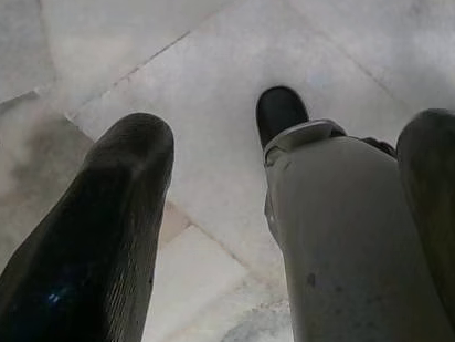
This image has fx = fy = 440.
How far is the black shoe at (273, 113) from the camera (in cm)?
58.4
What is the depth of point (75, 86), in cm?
60.0
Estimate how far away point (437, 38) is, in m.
0.575
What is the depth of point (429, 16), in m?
0.572
